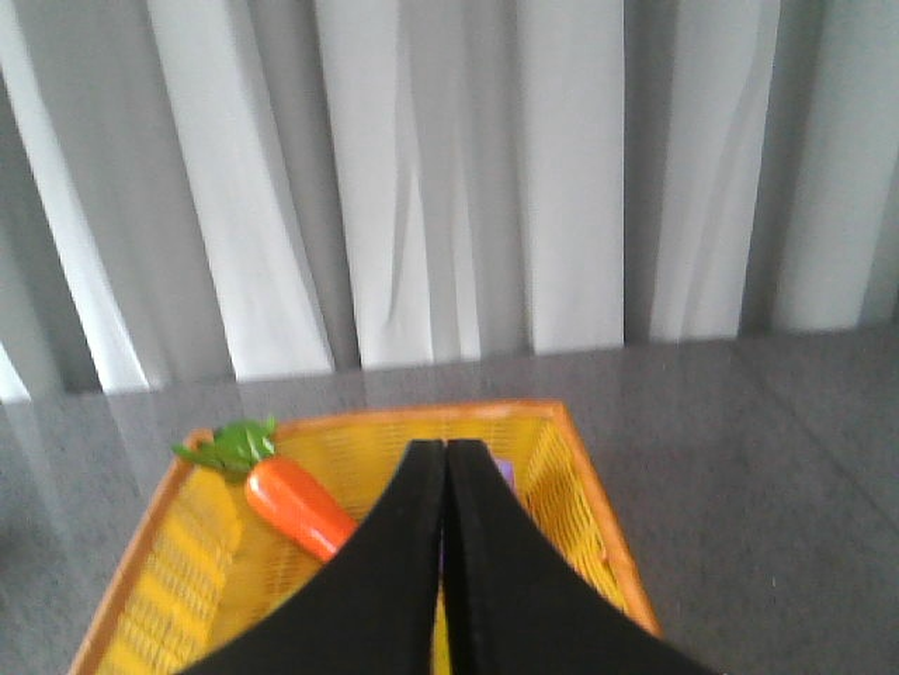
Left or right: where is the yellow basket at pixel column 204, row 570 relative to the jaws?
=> Left.
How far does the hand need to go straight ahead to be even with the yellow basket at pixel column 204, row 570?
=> ~27.3 cm.
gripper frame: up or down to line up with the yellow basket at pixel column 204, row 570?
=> Down.
